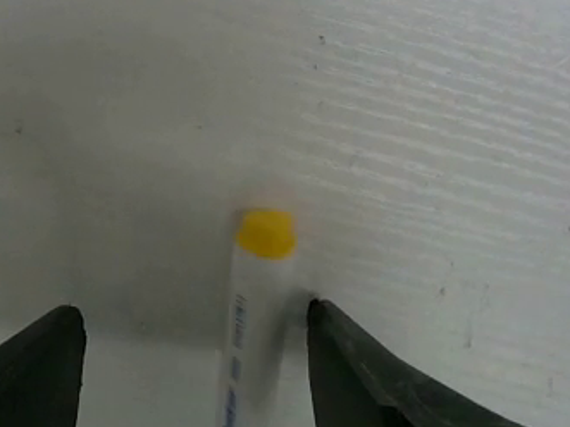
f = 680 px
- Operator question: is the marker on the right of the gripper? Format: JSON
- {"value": true}
